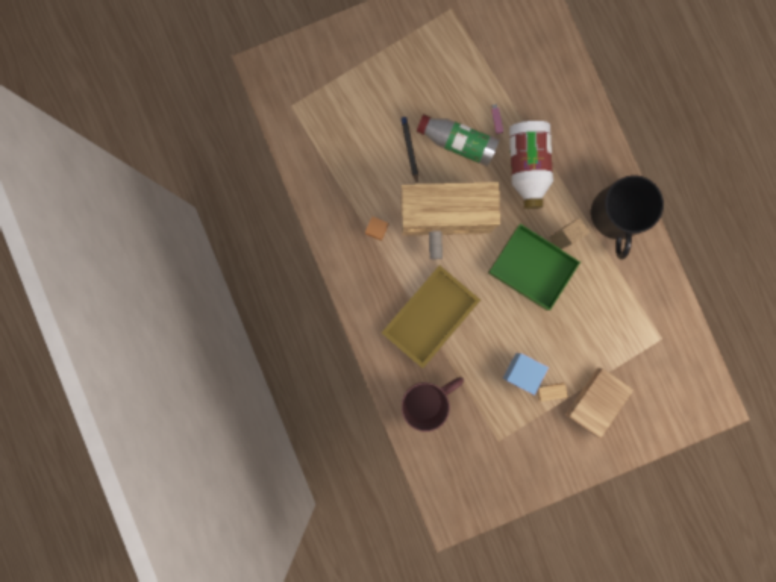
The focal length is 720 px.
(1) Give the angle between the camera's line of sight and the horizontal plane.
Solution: 87°
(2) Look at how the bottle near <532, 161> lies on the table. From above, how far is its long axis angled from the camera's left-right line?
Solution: 88°
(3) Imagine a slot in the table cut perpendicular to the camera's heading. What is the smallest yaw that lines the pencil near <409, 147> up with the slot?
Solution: 79°
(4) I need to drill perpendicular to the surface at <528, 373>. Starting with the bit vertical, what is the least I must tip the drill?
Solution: 0°
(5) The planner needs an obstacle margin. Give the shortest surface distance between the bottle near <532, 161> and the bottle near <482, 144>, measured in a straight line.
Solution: 0.016 m
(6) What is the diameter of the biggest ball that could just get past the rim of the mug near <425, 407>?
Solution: 0.068 m
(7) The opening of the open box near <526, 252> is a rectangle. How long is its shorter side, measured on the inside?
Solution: 0.086 m
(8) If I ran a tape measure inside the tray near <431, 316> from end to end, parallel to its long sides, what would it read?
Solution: 0.127 m
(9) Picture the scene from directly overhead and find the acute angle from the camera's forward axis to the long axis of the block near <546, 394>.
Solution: 82°
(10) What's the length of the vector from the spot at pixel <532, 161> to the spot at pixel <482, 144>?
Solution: 0.081 m
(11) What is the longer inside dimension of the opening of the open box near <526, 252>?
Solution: 0.107 m
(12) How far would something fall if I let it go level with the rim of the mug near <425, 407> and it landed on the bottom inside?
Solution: 0.077 m
